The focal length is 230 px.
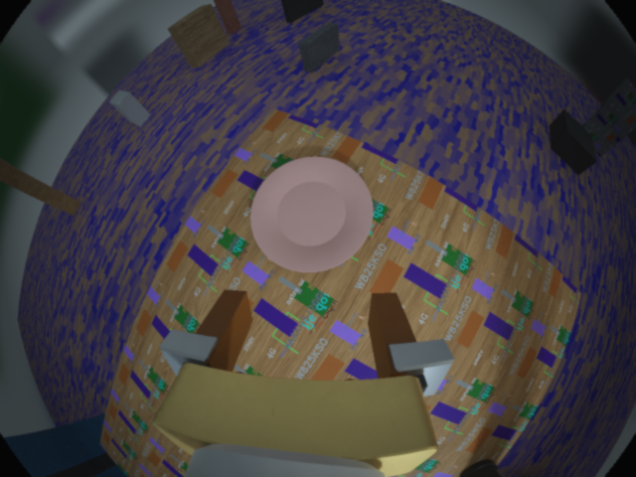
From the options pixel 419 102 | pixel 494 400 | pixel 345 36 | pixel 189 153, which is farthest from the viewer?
pixel 345 36

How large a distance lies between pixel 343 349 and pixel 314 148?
13.47 inches

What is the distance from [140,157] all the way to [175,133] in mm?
409

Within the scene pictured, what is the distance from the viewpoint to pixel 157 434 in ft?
0.951

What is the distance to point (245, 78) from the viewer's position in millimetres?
1580

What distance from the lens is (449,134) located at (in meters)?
1.225

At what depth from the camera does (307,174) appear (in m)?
0.380

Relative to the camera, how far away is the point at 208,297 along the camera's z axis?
35.6 cm

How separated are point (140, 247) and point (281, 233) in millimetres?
1498

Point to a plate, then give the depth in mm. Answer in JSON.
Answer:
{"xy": [311, 215], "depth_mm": 366}

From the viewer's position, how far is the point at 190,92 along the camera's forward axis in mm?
1653

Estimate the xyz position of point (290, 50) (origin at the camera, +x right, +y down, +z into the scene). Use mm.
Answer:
(-252, -1735, 1631)

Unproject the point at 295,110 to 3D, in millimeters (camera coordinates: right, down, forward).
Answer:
(-151, -860, 1393)

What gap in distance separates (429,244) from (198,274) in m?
0.392

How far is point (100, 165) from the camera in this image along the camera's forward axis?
64.68 inches

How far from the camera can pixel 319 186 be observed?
0.377 meters

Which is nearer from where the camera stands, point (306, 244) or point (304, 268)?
point (304, 268)

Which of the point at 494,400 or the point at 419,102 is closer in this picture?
the point at 494,400
